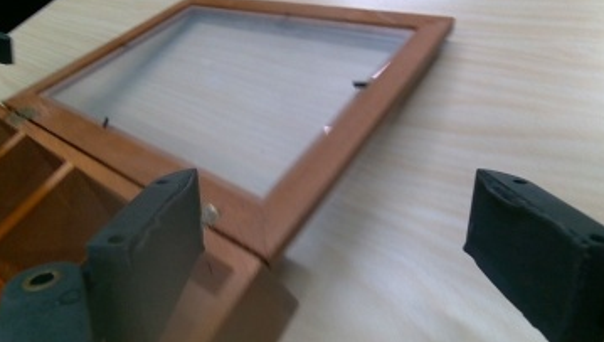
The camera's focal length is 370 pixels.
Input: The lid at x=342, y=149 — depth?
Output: Approximately 177 millimetres.
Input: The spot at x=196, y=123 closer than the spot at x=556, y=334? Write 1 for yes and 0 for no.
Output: 0
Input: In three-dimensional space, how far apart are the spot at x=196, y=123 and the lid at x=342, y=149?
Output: Approximately 132 millimetres.
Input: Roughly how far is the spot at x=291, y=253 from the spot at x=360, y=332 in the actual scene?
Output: Approximately 50 millimetres.
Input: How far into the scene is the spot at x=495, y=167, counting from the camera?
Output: Approximately 181 millimetres.
